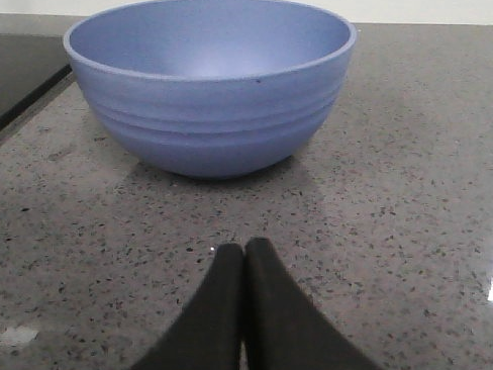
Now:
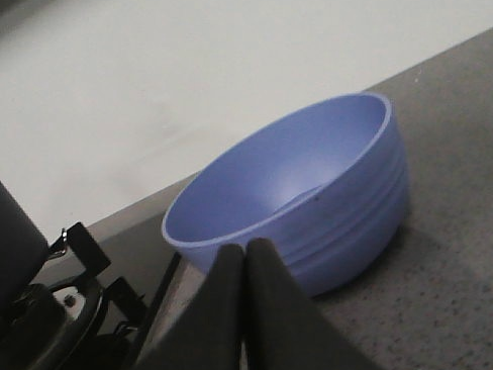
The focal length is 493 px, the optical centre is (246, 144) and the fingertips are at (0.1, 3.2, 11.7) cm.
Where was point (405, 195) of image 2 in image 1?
[318, 125]
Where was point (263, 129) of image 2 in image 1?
out of view
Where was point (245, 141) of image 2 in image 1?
[182, 0]
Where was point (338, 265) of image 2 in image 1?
[235, 155]
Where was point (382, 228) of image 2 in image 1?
[288, 143]
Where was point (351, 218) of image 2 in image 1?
[274, 116]
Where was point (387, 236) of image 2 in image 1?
[285, 153]
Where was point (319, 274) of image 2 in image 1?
[214, 156]
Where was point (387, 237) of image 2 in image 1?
[284, 154]
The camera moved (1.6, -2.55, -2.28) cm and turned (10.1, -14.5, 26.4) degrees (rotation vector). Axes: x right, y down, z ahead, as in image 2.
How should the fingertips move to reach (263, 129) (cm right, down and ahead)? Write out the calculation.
Match in image 1: out of view, so can't triangulate
Depth ≈ 35.9 cm
Right of the camera = (x - centre x) · depth / focal length = (263 - 246) · 35.9 / 493 = 1.2 cm
Down from the camera = (y - centre y) · depth / focal length = (129 - 144) · 35.9 / 493 = -1.1 cm
Offset = (right, down, depth) - fingertips = (1.2, -1.1, 35.9) - (0.1, 3.2, 11.7) = (1.1, -4.3, 24.2) cm
Between the fingers? no
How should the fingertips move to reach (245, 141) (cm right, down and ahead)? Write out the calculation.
Match in image 1: (182, 0)
Lens distortion: small
Without the rotation = (182, 0) rotated by (-10.1, 14.5, -26.4) degrees = (268, 103)
Disparity in y = 103 - 141 = -38 px
Pixels from centre = 103 - 144 = -41 px
Depth = (focal length · move down - pixels from centre · move ahead) / disparity = (493 · (-2.55) - (-41) · (-2.28)) / (-38) = (-1257.15 - 93.48) / (-38) = -1350.63 / (-38) = 35.5 cm
Right of the camera = (x - centre x) · depth / focal length = (245 - 246) · 35.5 / 493 = -0.1 cm
Down from the camera = (y - centre y) · depth / focal length = (141 - 144) · 35.5 / 493 = -0.2 cm
Offset = (right, down, depth) - fingertips = (-0.1, -0.2, 35.5) - (0.1, 3.2, 11.7) = (-0.2, -3.4, 23.8) cm
Between the fingers? no
